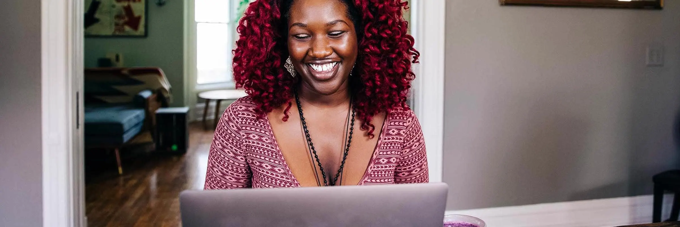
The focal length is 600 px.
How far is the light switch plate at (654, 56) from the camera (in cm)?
295.1
